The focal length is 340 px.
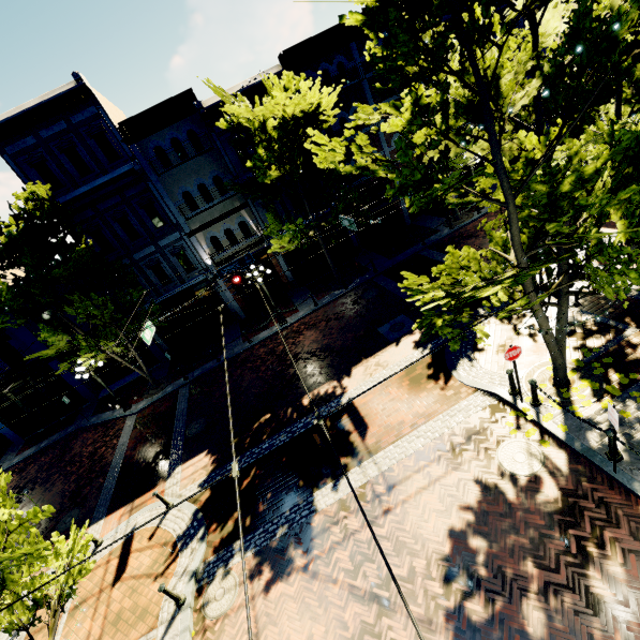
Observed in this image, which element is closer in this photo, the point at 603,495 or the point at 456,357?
the point at 603,495

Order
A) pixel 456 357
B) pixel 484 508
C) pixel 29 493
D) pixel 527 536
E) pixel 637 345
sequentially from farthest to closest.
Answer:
pixel 29 493
pixel 456 357
pixel 637 345
pixel 484 508
pixel 527 536

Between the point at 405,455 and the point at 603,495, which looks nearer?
the point at 603,495

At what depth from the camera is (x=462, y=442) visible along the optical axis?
906 cm

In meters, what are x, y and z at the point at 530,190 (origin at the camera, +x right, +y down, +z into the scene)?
(3.86, -2.38, 6.26)

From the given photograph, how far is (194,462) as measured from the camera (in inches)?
519

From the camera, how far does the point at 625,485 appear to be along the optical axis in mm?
6621

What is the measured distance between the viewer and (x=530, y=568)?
6326 mm

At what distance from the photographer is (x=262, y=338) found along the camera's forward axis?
1927cm

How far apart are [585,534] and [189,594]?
925 cm

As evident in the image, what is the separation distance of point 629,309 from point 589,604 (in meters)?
8.33

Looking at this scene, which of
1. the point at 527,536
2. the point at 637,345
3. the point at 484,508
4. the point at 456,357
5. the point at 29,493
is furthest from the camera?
the point at 29,493

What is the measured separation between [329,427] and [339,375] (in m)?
2.59

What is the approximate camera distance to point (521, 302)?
6806 millimetres

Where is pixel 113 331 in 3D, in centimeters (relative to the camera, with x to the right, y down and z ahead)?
(-1141, 67, 1925)

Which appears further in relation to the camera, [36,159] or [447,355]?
[36,159]

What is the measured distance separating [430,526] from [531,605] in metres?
2.19

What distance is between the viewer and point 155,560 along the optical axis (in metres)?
10.2

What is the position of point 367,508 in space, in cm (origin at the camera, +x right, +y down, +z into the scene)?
(123, 486, 869)

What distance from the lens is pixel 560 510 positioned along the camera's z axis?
6868 millimetres

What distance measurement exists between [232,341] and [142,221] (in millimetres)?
8629

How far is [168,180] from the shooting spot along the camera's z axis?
1953cm

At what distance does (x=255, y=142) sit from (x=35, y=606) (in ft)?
52.3
